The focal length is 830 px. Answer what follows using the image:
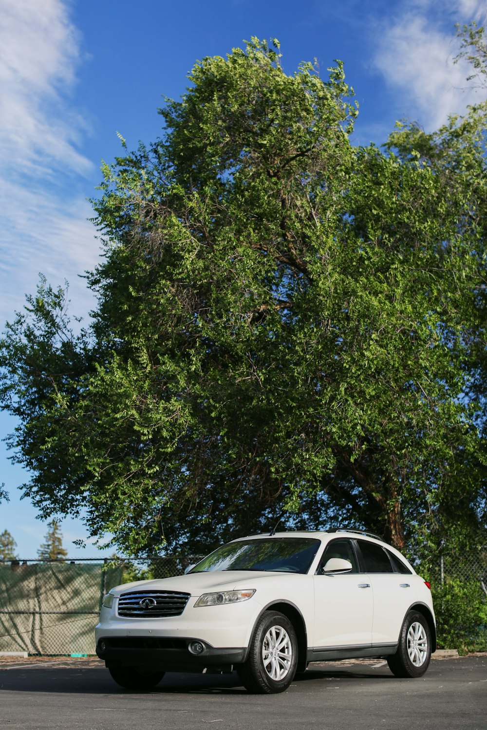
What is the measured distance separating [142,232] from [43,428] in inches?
200

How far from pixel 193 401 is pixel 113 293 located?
14.3 ft

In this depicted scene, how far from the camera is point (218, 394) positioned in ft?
51.9

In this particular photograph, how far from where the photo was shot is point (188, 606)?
8.22m

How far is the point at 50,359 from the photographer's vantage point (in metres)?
21.0

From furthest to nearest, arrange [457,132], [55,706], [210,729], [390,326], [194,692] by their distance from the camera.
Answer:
[457,132], [390,326], [194,692], [55,706], [210,729]

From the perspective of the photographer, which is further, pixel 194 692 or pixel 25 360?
pixel 25 360

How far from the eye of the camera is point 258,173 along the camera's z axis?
60.6 feet

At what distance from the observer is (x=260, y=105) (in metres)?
18.5

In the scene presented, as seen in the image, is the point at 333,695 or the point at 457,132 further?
the point at 457,132

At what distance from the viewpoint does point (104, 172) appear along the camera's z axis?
60.7ft

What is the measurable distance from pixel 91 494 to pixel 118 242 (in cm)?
569

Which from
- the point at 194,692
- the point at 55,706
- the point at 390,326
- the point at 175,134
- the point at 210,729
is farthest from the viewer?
the point at 175,134

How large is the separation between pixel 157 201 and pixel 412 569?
1035 centimetres

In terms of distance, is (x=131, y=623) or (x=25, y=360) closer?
(x=131, y=623)

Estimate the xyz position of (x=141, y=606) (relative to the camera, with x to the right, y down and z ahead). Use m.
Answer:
(-1.07, 2.52, 8.66)

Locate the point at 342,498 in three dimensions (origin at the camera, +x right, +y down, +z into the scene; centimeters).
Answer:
(244, 328, 2038)

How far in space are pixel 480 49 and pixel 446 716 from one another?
812 inches

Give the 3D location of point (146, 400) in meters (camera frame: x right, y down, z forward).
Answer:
(-1.88, 0.69, 16.06)

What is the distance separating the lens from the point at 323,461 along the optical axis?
14.5 meters

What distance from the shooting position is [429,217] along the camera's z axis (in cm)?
1753

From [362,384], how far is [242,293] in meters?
3.28

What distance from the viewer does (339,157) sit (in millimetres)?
18094
